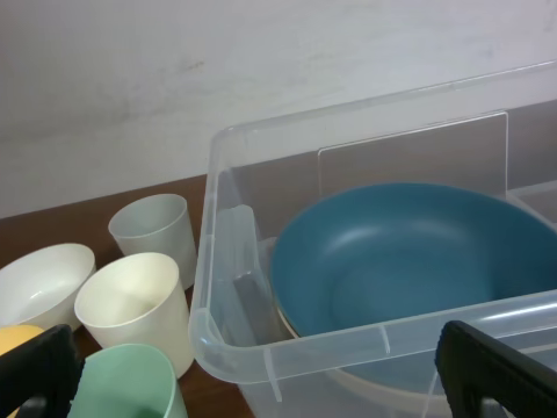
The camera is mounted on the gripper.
In a sideways sweep starting at the far right edge of the camera view, does the gripper line up with the green cup at x=128, y=387 before or after its current spot?
[A] before [B] after
B

Which side should I shove the blue bowl at x=402, y=250 from, left or right, so it slides out of the frame across the closer side edge?
[A] right [B] left
B

Swiping the green cup at x=128, y=387 away from the gripper: right or left, from the camera's view?
[A] left [B] right
A

Hooking the blue bowl at x=402, y=250 and towing it leftward across the picture would take it which way, toward the centre or away from the centre?
[A] toward the centre [B] away from the centre
A

